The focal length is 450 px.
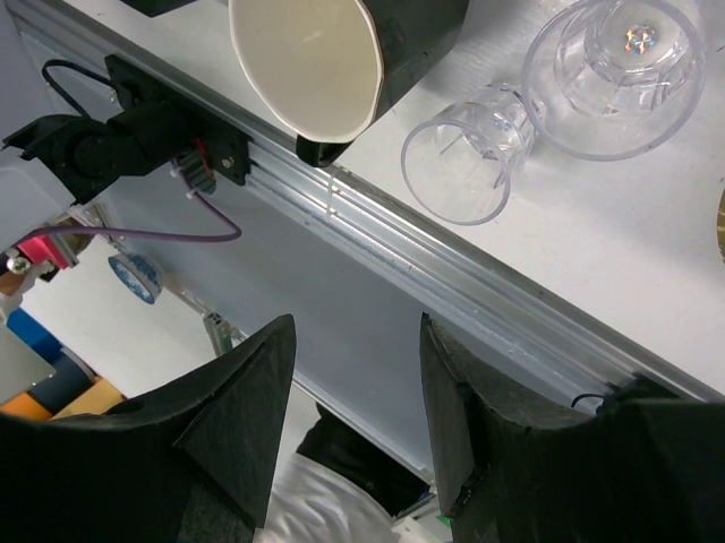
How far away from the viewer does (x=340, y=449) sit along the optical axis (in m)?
1.06

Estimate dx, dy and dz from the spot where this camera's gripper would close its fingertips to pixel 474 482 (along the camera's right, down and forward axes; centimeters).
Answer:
(2.1, 1.5, -8.1)

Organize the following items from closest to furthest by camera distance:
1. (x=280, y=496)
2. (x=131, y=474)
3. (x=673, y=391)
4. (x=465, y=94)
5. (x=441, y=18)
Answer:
1. (x=131, y=474)
2. (x=441, y=18)
3. (x=465, y=94)
4. (x=673, y=391)
5. (x=280, y=496)

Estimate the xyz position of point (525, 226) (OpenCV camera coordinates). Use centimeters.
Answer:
(11.1, -3.1, 32.1)

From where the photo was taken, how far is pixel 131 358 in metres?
2.23

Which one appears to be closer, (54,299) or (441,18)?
(441,18)

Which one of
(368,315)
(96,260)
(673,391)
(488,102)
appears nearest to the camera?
(488,102)

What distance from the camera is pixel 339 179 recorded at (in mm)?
404

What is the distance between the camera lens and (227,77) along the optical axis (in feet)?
1.32

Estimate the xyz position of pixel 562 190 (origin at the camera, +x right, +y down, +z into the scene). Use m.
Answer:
(0.123, -0.051, 0.285)

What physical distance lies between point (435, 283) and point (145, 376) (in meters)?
2.21

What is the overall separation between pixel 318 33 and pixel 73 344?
2.69 meters

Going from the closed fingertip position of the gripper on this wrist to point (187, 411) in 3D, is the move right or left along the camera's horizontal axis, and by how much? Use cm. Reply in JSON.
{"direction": "left", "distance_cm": 2.4}

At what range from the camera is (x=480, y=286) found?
38.5cm

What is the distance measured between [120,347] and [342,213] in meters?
2.25

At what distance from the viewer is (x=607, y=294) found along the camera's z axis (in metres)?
0.32

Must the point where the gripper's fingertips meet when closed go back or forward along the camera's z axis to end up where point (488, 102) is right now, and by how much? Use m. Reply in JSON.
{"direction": "forward", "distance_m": 0.110}

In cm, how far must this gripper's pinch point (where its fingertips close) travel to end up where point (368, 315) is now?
38.1

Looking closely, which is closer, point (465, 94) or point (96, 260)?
point (465, 94)

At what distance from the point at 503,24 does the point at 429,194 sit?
0.328ft

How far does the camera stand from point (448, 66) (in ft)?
0.91

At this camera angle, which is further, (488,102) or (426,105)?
(426,105)

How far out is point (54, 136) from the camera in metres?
0.37

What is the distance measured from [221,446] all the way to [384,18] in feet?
0.52

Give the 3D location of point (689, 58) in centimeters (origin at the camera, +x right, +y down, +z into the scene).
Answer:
(14.7, -9.8, 20.3)

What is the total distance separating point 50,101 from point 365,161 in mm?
568

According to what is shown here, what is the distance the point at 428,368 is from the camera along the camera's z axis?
11.9 cm
